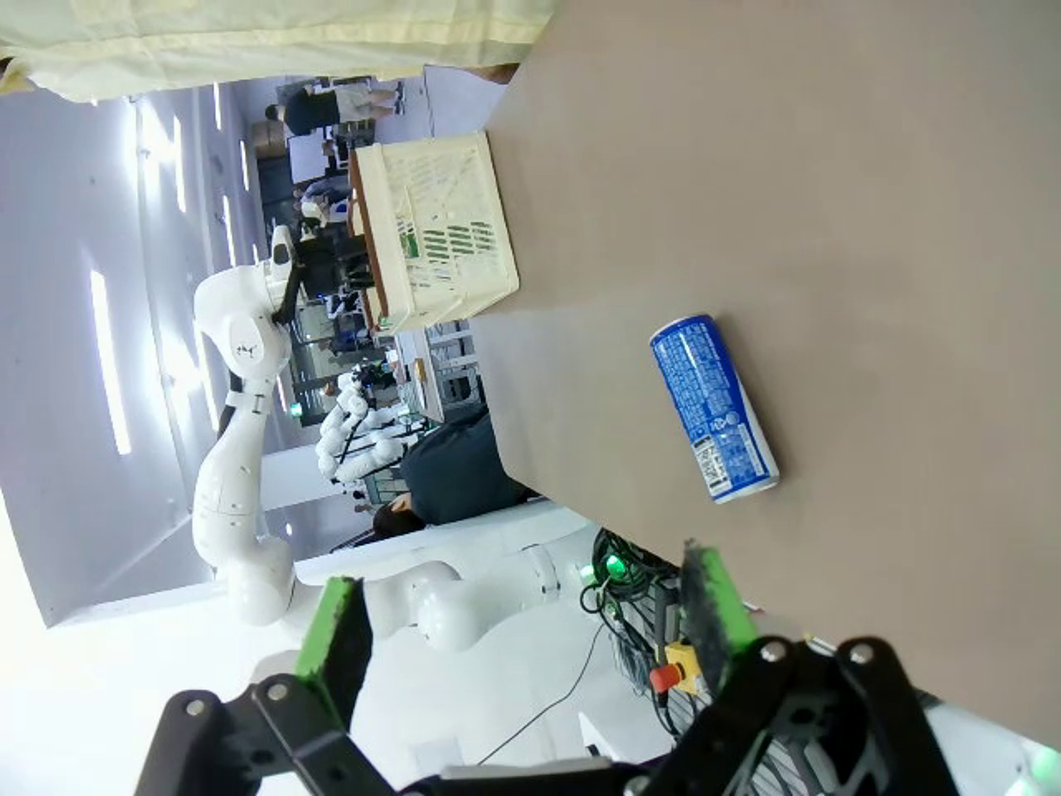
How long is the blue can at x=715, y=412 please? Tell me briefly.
Physically, the blue can at x=715, y=412 is about 133 mm in length.
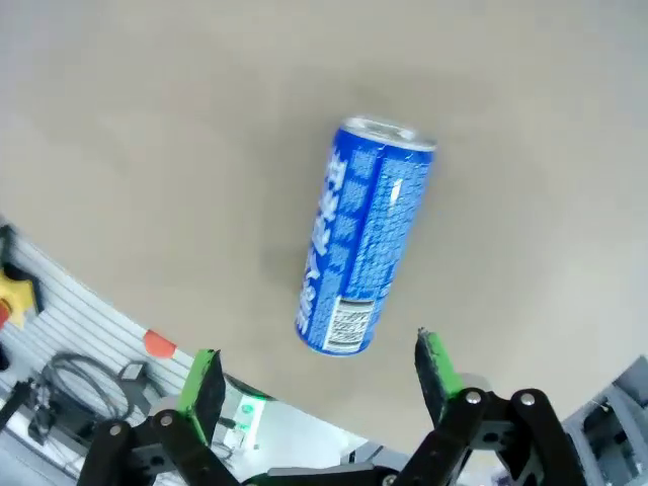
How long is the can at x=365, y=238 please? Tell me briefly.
Physically, the can at x=365, y=238 is about 142 mm in length.
